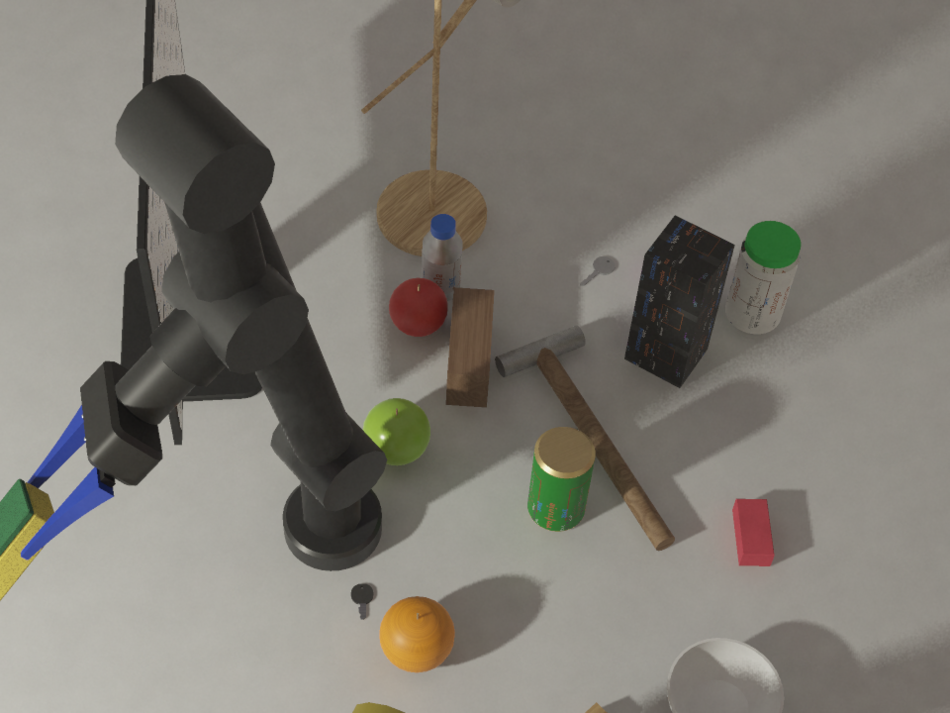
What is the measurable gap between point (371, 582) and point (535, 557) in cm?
18.5

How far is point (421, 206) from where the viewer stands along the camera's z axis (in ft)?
6.91

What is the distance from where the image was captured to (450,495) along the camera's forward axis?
187.1 centimetres

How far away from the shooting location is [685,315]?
73.53 inches

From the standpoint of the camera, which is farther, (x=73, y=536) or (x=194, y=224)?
(x=73, y=536)

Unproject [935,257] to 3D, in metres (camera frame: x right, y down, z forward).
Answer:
(0.593, -0.127, 2.110)

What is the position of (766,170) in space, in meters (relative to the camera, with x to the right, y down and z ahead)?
(0.389, -0.248, 2.188)

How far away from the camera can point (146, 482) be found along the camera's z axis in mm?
1865

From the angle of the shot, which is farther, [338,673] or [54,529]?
[338,673]

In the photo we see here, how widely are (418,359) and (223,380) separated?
9.22 inches

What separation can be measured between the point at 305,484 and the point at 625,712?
414 mm

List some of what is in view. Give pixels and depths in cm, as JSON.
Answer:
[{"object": "box", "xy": [678, 300], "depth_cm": 185.6}, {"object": "key", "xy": [600, 268], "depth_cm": 207.3}]

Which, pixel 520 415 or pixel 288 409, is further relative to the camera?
pixel 520 415

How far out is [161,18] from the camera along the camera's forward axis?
68.22 inches

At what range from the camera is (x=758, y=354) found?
200.8cm

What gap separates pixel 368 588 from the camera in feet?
5.89

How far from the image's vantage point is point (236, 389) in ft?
6.34

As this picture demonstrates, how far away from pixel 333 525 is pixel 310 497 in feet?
0.17
